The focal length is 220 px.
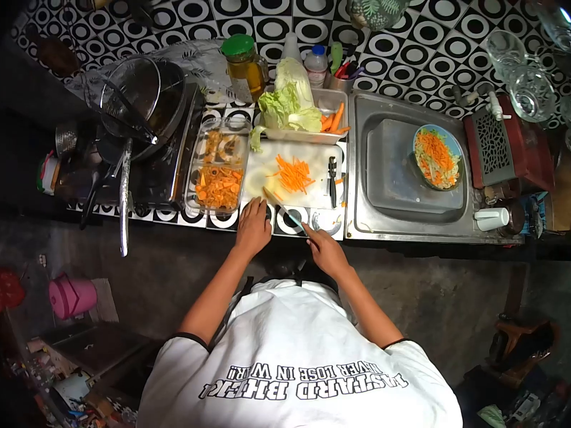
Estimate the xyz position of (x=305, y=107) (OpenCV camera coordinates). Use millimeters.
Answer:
(52, -280, 527)

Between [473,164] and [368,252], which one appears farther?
[368,252]

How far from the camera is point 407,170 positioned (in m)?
0.582

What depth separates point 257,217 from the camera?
1.822 ft

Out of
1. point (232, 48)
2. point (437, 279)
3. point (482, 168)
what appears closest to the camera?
point (232, 48)

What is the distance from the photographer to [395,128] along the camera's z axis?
0.607 meters

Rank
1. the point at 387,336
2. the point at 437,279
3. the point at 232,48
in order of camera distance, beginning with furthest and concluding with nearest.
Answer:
the point at 437,279 > the point at 232,48 > the point at 387,336

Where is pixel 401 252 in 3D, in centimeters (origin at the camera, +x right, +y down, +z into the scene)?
(80.6, 26.9, 135.8)

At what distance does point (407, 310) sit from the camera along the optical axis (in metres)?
1.255

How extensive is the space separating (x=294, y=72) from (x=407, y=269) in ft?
4.760

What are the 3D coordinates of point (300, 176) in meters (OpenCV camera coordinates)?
(0.044, -0.107, 0.624)

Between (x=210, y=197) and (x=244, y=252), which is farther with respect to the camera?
(x=210, y=197)

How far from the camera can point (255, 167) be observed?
63.2cm

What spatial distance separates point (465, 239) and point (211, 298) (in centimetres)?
83.9

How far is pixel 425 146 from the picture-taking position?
20.35 inches

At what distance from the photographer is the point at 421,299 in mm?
1276

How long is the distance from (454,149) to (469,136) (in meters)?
0.244

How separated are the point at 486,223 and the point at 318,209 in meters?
0.655

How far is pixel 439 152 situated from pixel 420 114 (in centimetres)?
26.4

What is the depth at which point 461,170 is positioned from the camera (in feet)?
1.641

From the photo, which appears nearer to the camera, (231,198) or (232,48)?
(232,48)

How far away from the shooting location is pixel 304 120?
0.549m

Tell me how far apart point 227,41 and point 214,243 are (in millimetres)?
1200
